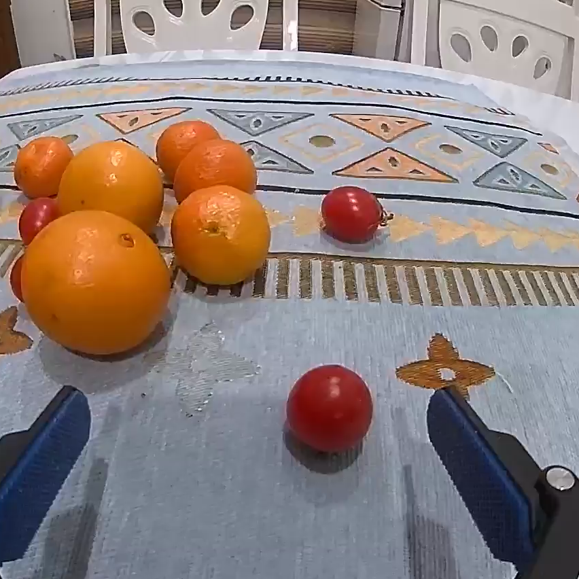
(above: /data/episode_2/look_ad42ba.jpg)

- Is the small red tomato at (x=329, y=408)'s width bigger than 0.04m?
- No.
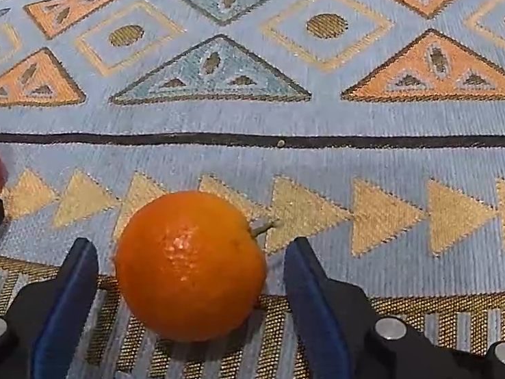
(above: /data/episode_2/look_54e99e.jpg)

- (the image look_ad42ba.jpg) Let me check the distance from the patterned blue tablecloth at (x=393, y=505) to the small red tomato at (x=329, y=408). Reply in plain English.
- 0.04m or so.
